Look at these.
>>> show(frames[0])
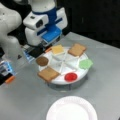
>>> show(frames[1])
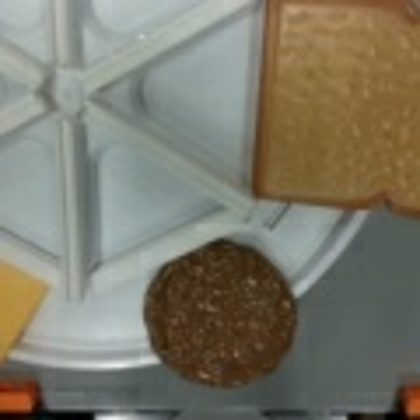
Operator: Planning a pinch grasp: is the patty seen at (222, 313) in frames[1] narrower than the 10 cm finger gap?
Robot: Yes
